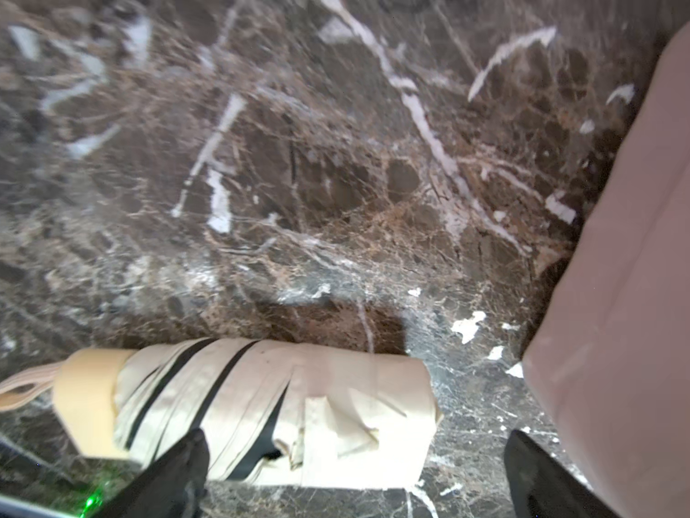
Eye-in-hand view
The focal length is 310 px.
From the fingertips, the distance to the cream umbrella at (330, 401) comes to 25 millimeters.
